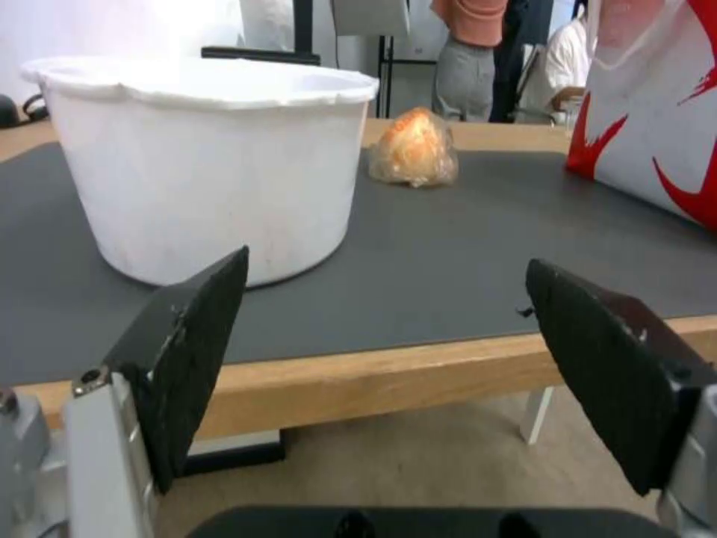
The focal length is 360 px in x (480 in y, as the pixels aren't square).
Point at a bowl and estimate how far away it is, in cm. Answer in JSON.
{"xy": [208, 157], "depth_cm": 19.5}
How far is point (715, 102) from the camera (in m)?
0.330
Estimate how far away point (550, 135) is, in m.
0.790
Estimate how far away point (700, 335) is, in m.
0.258
